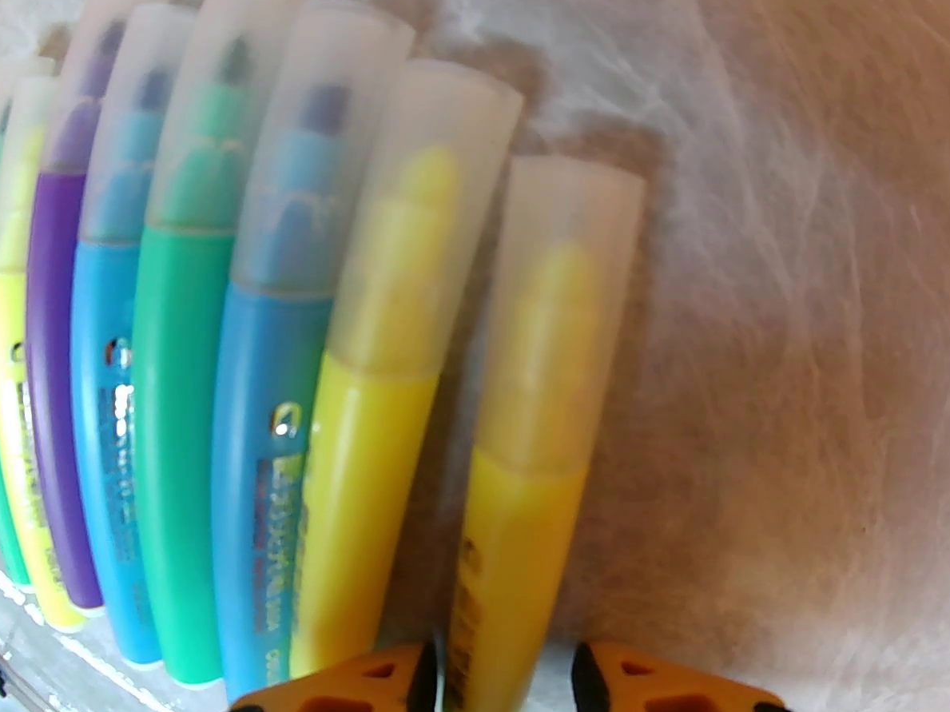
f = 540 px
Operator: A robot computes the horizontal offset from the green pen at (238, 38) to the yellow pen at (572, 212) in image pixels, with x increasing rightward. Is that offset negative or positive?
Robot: Positive.
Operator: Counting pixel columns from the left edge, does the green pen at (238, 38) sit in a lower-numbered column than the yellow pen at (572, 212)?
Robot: Yes.
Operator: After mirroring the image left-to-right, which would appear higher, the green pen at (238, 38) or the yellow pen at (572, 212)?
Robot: The green pen.
